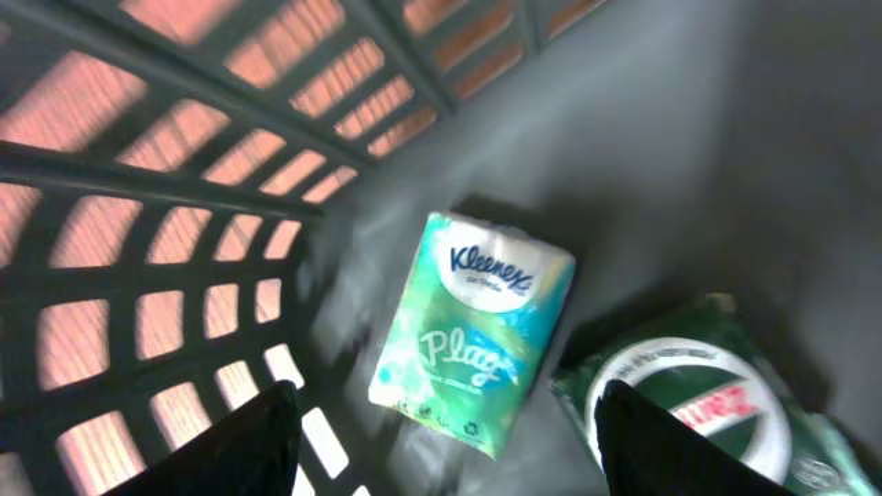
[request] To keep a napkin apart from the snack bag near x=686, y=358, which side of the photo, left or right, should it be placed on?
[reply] left
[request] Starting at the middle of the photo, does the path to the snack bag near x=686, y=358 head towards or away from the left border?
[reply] away from
